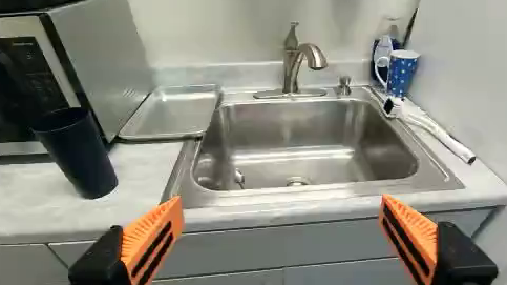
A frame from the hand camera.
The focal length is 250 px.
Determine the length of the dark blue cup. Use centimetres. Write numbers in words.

eighteen centimetres

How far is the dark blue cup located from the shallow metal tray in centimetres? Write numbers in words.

thirty-six centimetres

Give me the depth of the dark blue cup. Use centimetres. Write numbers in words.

forty-five centimetres

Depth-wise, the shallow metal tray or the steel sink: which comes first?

the shallow metal tray

